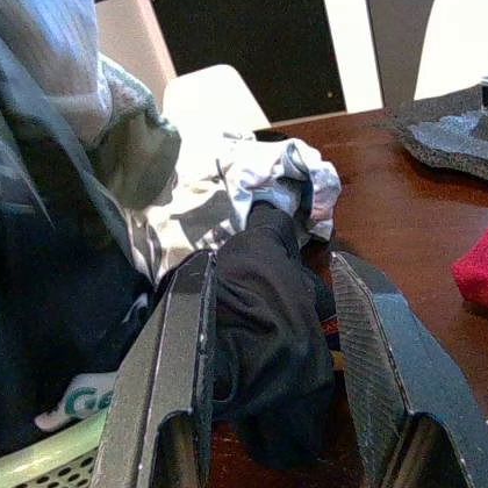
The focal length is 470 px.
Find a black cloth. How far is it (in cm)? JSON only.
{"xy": [265, 336], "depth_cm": 20.5}
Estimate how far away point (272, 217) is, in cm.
29.6
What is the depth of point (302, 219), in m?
0.35
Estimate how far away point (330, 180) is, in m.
0.35
